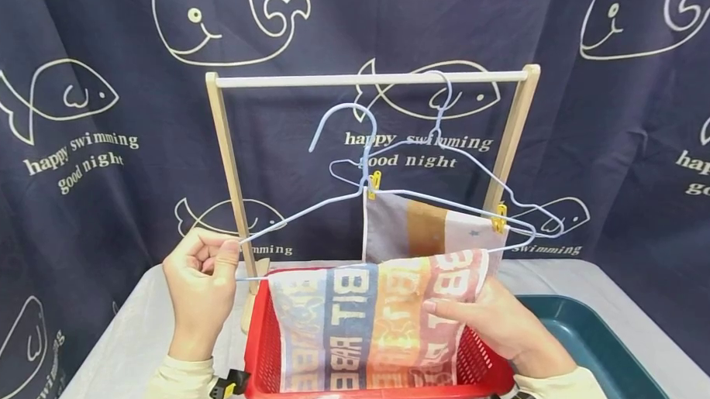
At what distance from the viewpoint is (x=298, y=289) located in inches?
16.28

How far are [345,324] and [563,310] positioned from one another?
41.6 centimetres

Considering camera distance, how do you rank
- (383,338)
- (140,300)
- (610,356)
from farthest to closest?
(140,300) > (610,356) > (383,338)

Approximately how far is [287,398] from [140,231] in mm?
547

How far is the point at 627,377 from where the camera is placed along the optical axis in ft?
1.786

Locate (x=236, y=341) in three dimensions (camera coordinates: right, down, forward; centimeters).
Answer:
(-20.9, 27.8, 61.0)

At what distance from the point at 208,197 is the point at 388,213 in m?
0.361

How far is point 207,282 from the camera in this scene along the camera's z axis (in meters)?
0.343

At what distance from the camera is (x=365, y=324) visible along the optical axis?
44.7 centimetres

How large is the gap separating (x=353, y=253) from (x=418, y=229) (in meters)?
0.233

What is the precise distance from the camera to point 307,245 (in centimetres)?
79.8

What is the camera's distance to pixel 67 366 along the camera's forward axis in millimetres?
556

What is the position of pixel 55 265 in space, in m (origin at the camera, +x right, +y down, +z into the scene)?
(-0.493, 0.119, 0.557)

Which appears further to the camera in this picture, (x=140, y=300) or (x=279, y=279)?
(x=140, y=300)

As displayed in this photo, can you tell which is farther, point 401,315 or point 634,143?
point 634,143

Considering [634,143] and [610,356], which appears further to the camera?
[634,143]

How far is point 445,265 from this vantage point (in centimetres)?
42.4

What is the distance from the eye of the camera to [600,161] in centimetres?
71.3

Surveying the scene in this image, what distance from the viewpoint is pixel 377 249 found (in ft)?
2.328

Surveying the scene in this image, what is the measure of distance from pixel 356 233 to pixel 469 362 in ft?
1.165

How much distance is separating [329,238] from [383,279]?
1.248 ft

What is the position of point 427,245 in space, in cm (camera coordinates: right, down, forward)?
(12.7, 9.2, 64.9)

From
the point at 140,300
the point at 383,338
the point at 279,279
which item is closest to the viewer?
the point at 279,279
